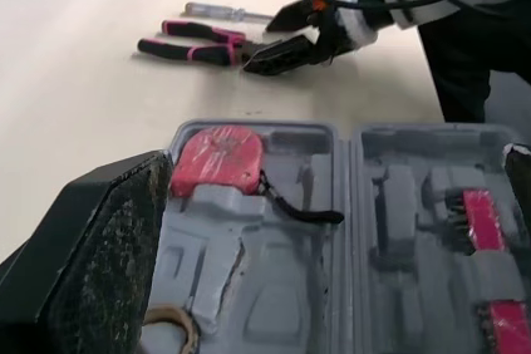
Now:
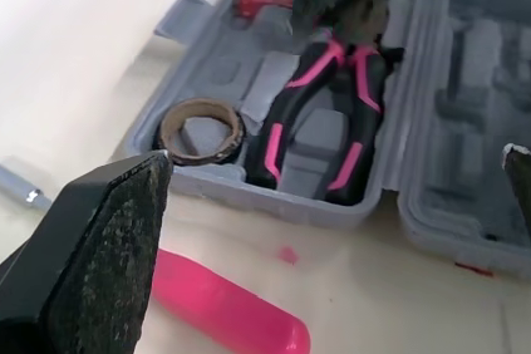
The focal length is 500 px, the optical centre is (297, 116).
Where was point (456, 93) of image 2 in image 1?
[386, 247]
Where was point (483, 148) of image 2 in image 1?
[421, 301]
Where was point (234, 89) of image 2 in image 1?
[181, 285]
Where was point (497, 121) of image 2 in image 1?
[428, 266]
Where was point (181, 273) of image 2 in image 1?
out of view
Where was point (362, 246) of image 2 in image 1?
out of view
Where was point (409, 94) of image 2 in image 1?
[346, 260]
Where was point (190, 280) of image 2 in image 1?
out of view
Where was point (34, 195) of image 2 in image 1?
out of view
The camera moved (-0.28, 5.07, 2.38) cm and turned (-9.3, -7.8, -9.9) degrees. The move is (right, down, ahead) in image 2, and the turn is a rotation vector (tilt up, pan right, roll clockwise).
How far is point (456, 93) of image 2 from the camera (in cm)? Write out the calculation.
In image 1: (386, 247)
Lens distortion: small
Without the rotation = (386, 247) rotated by (9.3, 7.8, 9.9) degrees = (437, 185)
Parallax in y = 185 − 93 = 92 px
Pixels from centre = 185 − 116 = 69 px
Depth = (focal length × move down − pixels from centre × move ahead) ÷ parallax = (500 × 5.07 − 69 × 2.38) ÷ 92 = (2535 − 164.22) ÷ 92 = 2370.78 ÷ 92 = 25.8 cm
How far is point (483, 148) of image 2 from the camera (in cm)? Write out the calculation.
In image 1: (421, 301)
Lens distortion: small
Without the rotation = (421, 301) rotated by (9.3, 7.8, 9.9) degrees = (461, 243)
Parallax in y = 243 − 148 = 95 px
Pixels from centre = 243 − 116 = 127 px
Depth = (focal length × move down − pixels from centre × move ahead) ÷ parallax = (500 × 5.07 − 127 × 2.38) ÷ 95 = (2535 − 302.26) ÷ 95 = 2232.74 ÷ 95 = 23.5 cm
